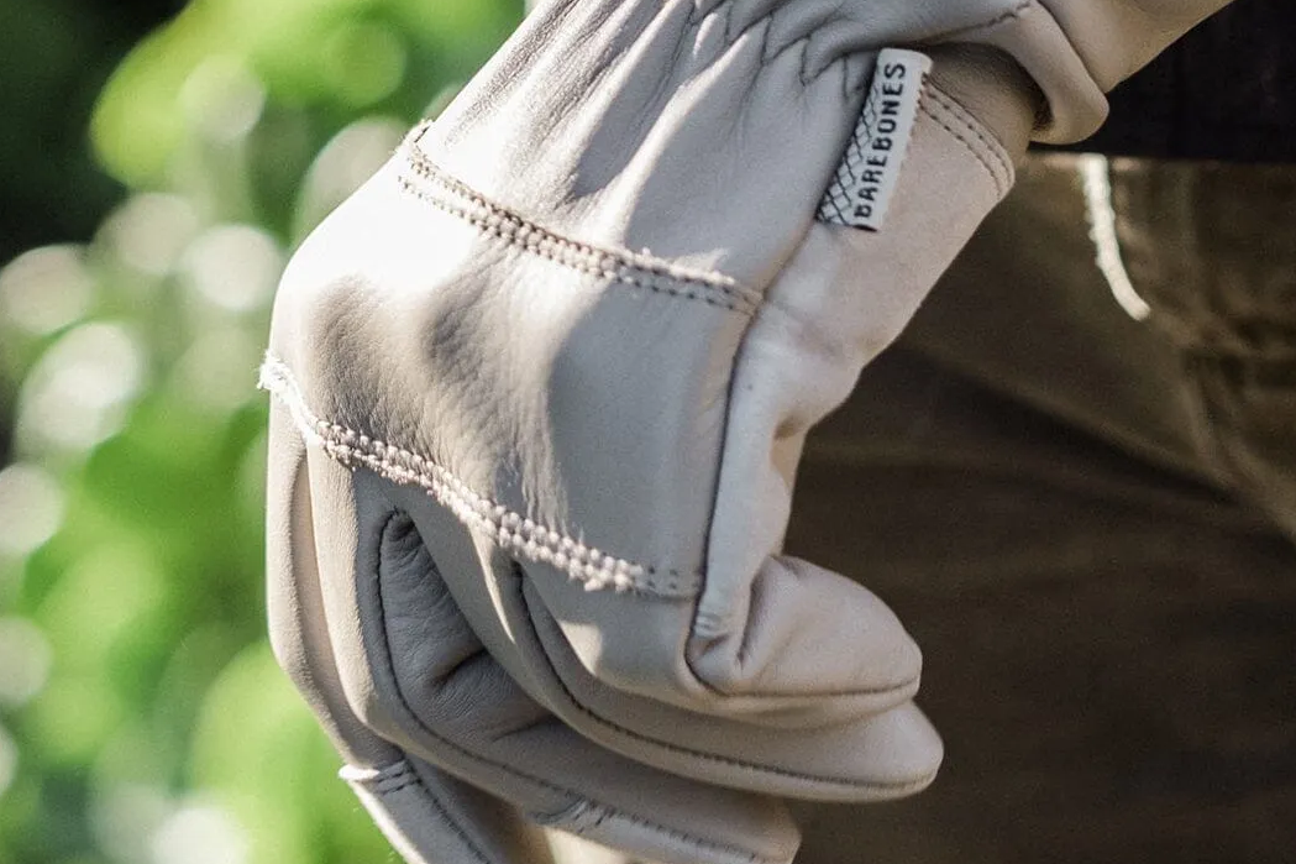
Pixel (1231, 291) appears at a camera distance of 35.7 inches.
Going straight from the beige leather glove at (702, 275) to pixel (1229, 216) covers 6.7 inches.
Between pixel (1229, 216) and the glove finger at (670, 687), the one closer to the camera is the glove finger at (670, 687).
In the real scene, the glove finger at (670, 687) and the barebones label tag at (875, 144) are separated by 3.8 inches, point to point.
Along the camera's viewing axis, the barebones label tag is 30.8 inches out.
